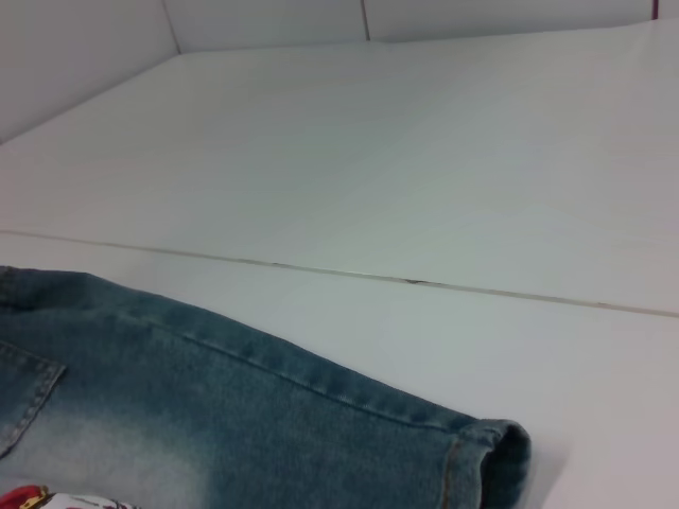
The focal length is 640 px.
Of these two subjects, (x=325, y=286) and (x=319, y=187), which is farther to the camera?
(x=319, y=187)

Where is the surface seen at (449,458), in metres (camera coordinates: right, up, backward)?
(0.045, -0.088, -0.281)

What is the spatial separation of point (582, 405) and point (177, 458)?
198 millimetres

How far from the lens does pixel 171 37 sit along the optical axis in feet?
3.721

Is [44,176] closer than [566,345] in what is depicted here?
No

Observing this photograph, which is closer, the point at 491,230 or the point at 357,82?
the point at 491,230

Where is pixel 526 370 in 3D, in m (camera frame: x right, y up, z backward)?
(0.092, -0.058, -0.330)

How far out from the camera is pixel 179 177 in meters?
0.667

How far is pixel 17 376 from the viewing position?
1.309ft

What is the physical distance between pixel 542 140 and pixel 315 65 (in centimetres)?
47.1

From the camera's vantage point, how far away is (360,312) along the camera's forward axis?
0.401 metres

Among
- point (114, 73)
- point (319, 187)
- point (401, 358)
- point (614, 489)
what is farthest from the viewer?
point (114, 73)

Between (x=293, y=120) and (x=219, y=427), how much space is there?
49.0 cm

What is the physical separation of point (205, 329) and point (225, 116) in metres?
0.489

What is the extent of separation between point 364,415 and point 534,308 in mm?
124

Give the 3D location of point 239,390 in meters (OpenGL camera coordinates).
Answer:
(-0.058, -0.073, -0.348)

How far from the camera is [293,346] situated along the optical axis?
0.366 m

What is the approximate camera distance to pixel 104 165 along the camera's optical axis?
0.743 m

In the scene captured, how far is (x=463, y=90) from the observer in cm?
72.5

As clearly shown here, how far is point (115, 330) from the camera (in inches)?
15.71

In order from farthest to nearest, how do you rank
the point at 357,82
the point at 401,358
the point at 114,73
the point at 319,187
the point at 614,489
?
the point at 114,73
the point at 357,82
the point at 319,187
the point at 401,358
the point at 614,489

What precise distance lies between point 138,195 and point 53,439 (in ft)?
1.114

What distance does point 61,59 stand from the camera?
960 millimetres
